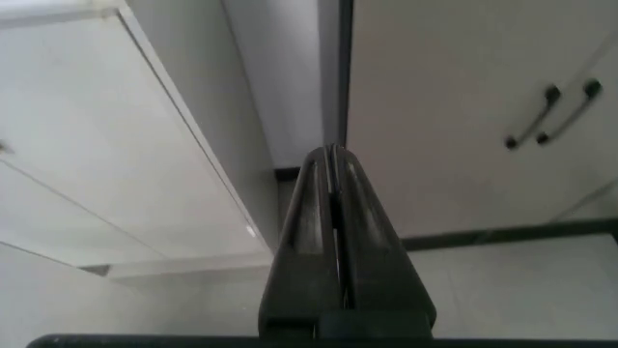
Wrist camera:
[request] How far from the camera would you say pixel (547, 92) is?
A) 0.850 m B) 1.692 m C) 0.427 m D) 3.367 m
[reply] C
